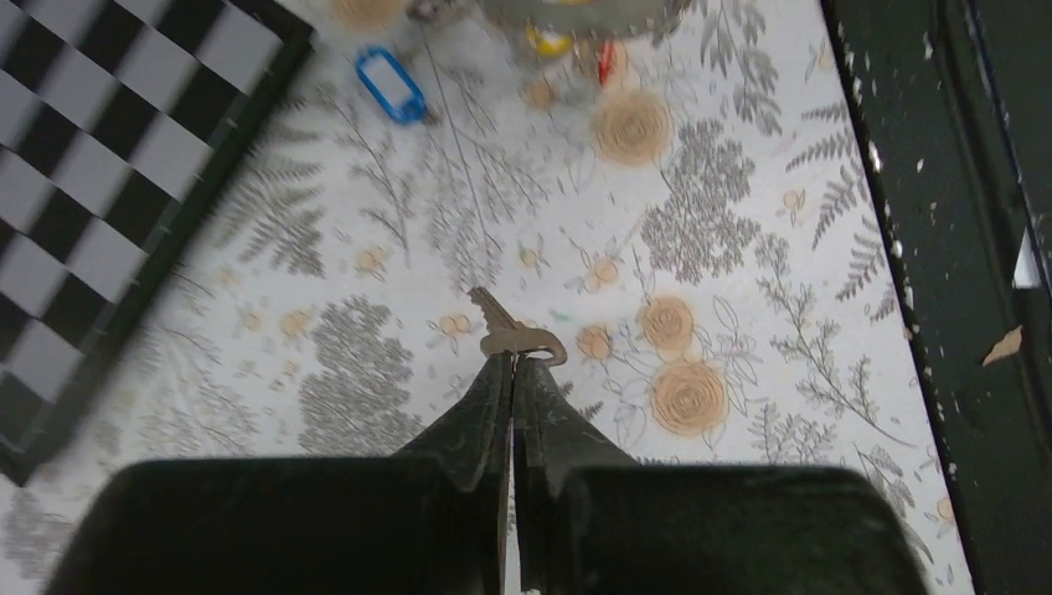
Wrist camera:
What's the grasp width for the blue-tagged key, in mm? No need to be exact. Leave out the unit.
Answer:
22
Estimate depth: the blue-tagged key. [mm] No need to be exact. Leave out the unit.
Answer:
295
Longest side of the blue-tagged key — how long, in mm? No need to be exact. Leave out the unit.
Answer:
49
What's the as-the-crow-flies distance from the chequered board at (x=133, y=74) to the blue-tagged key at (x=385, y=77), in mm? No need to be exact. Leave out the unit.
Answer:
145
